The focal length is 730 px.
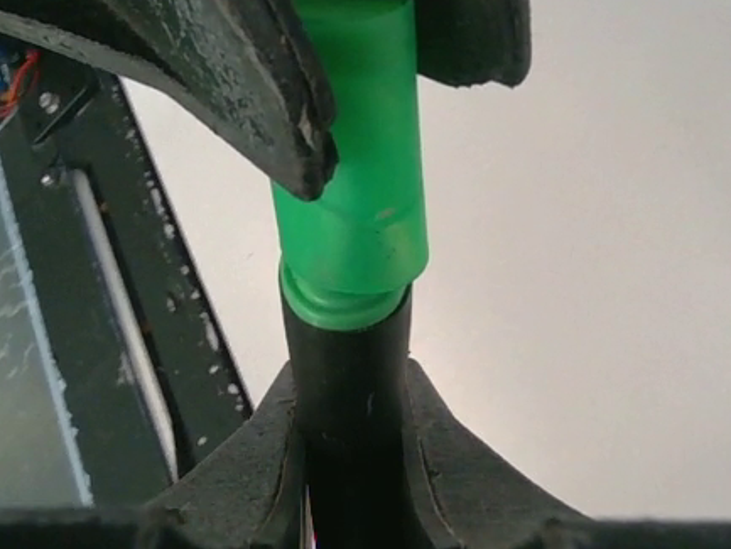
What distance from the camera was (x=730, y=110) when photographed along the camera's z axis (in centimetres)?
29.1

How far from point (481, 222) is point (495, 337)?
0.054m

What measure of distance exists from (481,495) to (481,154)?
0.914 feet

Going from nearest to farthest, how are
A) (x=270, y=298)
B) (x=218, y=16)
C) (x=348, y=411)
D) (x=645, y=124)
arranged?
(x=218, y=16)
(x=348, y=411)
(x=645, y=124)
(x=270, y=298)

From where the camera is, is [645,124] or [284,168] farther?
[645,124]

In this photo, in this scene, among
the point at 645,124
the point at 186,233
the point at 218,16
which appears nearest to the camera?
the point at 218,16

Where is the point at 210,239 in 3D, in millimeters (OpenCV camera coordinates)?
(-90, -20, 421)

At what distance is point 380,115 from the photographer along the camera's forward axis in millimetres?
79

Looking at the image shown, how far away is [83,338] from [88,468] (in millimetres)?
80

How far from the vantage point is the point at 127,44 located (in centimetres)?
9.4

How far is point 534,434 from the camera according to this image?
0.304m

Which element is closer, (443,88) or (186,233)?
(443,88)

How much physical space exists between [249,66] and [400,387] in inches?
1.95

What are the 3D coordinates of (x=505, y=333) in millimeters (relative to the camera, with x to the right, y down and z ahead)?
(61, 26, 319)

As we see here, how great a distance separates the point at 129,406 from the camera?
41.9 centimetres

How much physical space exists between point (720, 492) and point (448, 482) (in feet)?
0.741

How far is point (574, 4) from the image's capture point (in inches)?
13.17

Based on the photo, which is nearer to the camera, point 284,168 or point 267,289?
point 284,168

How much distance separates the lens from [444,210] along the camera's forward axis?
0.347 metres

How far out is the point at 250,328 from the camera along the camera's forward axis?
0.392 m

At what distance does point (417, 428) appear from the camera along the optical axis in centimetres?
10.2

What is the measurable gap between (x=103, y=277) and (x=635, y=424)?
1.065 feet

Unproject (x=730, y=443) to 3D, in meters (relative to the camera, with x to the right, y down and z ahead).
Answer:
(0.135, 0.062, 0.267)
